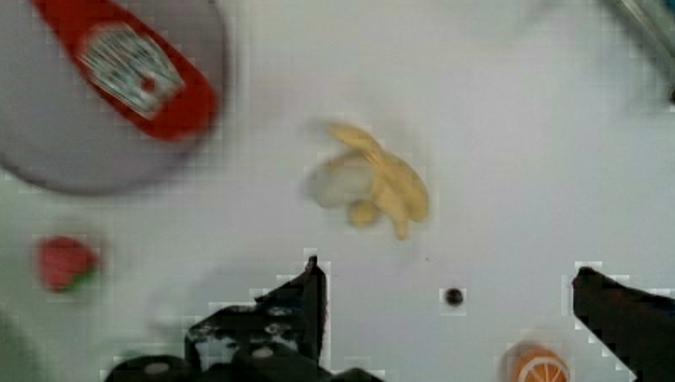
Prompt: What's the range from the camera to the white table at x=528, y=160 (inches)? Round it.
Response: It's roughly 19 in from the lens.

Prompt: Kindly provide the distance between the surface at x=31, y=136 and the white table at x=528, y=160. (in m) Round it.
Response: ~0.46 m

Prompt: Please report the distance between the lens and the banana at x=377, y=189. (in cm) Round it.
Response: Its depth is about 49 cm.

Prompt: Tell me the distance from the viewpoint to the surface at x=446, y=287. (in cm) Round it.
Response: 47 cm, roughly.

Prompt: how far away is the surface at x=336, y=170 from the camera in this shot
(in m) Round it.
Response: 0.49 m.

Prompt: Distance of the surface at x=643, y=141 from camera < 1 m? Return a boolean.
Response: True

